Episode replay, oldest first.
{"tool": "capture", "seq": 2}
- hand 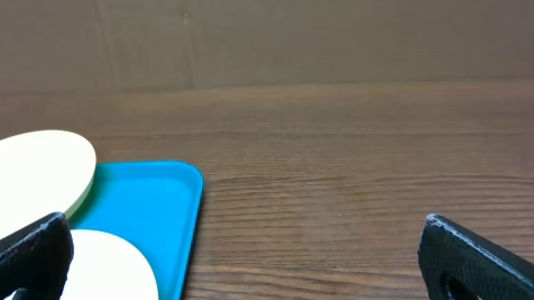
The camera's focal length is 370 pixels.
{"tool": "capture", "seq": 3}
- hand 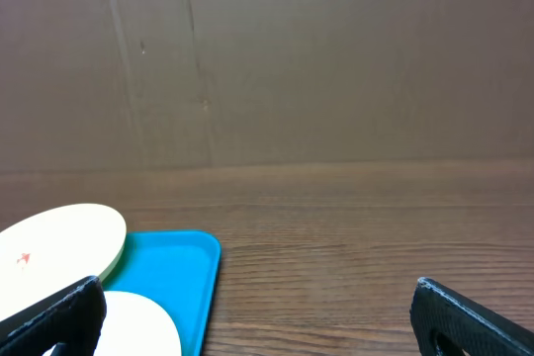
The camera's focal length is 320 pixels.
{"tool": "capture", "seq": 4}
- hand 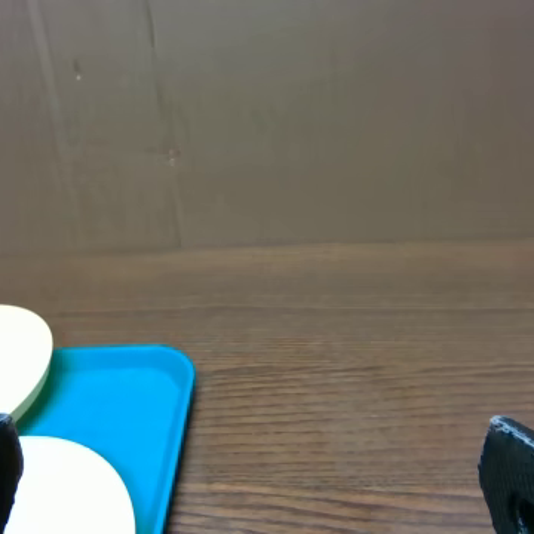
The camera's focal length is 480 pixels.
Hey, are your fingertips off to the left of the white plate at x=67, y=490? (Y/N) N
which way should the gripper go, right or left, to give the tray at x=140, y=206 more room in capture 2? right
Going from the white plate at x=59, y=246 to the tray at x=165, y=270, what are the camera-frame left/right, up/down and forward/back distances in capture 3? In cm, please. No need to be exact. right 15 centimetres, then down 2 centimetres, then back 4 centimetres
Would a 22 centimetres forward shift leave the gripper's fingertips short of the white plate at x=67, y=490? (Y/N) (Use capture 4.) N
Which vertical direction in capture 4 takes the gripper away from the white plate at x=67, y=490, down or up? up
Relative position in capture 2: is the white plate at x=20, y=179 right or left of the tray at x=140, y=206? left
